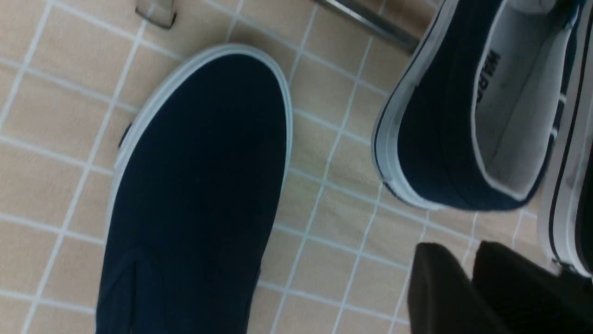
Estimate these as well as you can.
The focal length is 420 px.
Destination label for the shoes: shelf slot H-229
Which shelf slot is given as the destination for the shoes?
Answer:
The shoes should go to shelf slot H-229.
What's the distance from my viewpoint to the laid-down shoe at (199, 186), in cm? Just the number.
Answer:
24.6
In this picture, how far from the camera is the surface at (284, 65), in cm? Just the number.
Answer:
29.2
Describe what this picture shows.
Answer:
Dark shoes with pale edges lie on a beige tiled floor, with a metal rod near the top and dark gripper tips at the bottom right.
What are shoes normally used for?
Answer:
Covering and protecting the feet.
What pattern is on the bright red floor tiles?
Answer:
The tiles are beige, in a grid.
